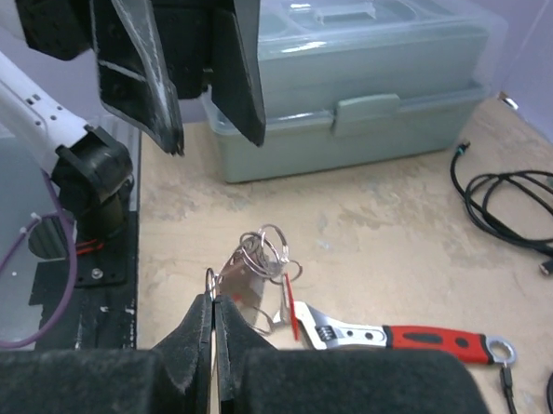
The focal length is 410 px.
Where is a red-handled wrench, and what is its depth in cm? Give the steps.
Position in the image: (331, 334)
Edge pixels: (301, 324), (513, 361)
Size in pixels = √((513 - 301)² + (361 - 324)²) = 215 px
Physical size ≈ 22.2 cm
Distance = focal length · physical size / size in pixels = 410 · 22.2 / 215 = 42.3 cm
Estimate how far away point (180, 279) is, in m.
0.515
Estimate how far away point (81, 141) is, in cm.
46.3
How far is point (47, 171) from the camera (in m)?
0.476
